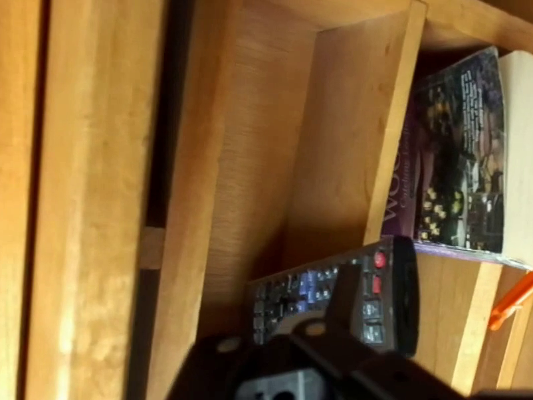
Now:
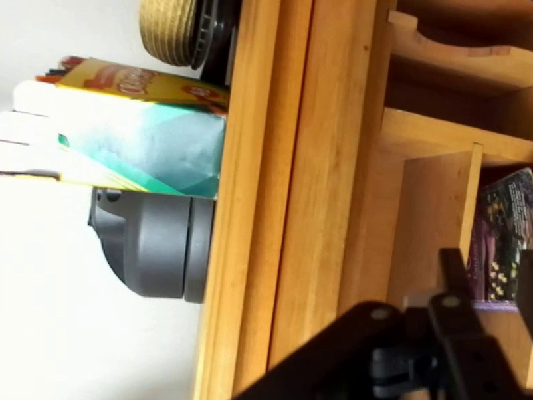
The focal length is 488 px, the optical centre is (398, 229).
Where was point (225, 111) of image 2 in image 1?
out of view
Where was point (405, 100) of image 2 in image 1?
out of view
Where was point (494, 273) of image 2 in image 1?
[428, 203]
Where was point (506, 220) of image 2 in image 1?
[452, 128]
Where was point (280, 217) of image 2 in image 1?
[24, 83]
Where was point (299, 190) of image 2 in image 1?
[57, 30]
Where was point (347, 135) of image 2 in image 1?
out of view
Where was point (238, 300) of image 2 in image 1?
out of view
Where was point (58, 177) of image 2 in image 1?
out of view
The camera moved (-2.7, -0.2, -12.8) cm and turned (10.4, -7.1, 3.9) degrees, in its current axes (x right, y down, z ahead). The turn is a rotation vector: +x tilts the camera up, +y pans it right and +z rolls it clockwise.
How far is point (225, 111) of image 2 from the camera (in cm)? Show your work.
Match in image 1: out of view, so can't triangulate
Depth ≈ 29.1 cm
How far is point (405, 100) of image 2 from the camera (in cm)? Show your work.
Match in image 1: out of view, so can't triangulate
Depth ≈ 47.8 cm
